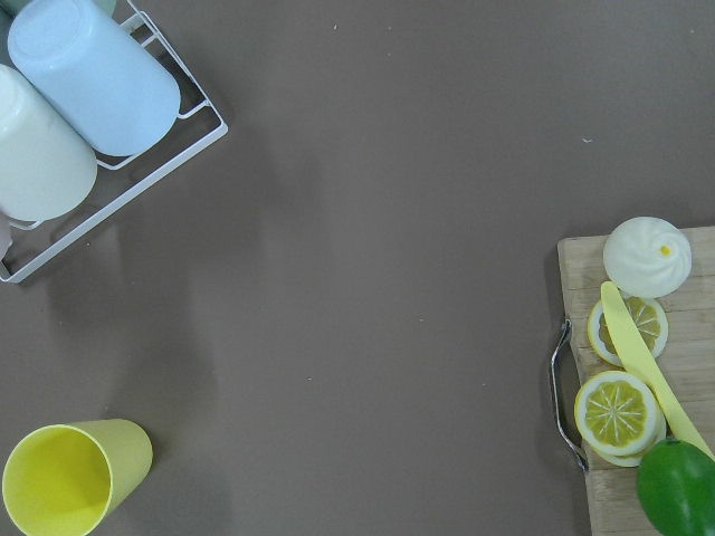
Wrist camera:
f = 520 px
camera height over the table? roughly 0.415 m
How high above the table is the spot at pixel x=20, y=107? roughly 0.149 m
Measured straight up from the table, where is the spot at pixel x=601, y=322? roughly 0.019 m
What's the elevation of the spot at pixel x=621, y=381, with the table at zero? roughly 0.031 m
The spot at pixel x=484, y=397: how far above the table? roughly 0.000 m
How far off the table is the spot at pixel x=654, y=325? roughly 0.017 m
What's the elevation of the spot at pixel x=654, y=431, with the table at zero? roughly 0.030 m
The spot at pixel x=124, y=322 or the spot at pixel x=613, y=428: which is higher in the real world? the spot at pixel x=613, y=428
